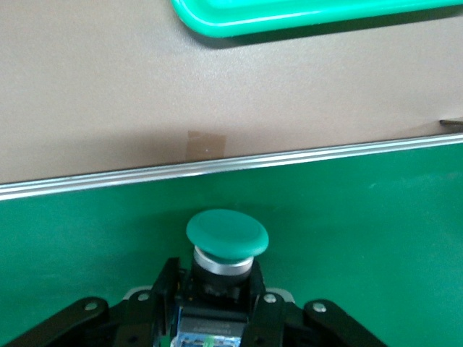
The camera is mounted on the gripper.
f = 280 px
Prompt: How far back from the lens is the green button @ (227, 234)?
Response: The depth is 135 millimetres.

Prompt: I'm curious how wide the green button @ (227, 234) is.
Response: Somewhere near 39 millimetres.

